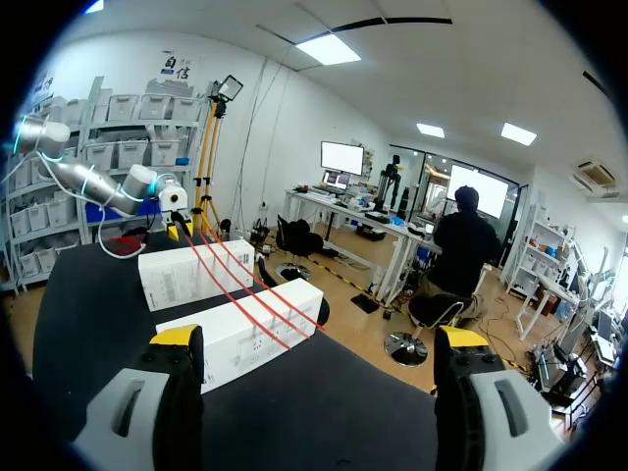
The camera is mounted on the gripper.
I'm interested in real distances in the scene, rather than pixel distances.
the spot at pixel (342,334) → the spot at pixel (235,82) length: 2.32 metres.
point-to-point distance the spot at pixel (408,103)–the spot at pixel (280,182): 2.58 metres.
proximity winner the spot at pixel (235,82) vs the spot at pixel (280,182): The spot at pixel (235,82).
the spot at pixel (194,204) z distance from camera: 1.73 metres.
